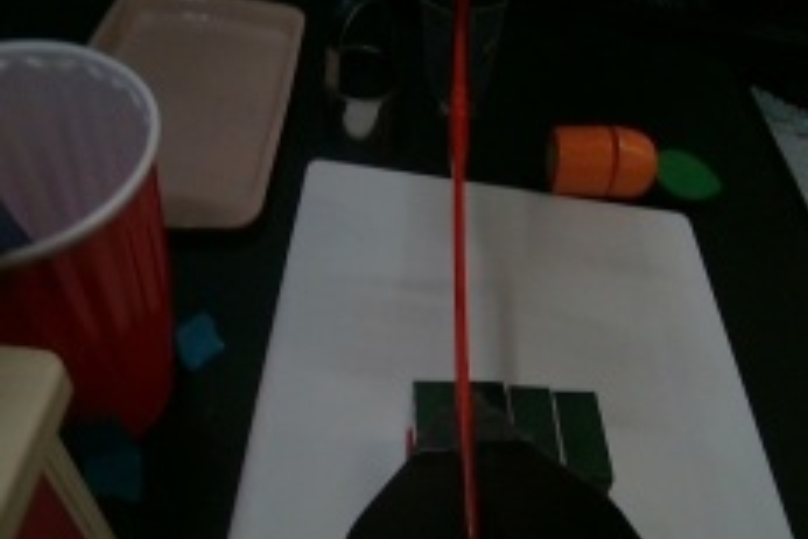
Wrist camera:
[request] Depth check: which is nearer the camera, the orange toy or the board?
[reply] The board
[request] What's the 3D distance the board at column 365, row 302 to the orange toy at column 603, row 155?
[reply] 19 cm
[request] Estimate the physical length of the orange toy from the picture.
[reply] 8 cm
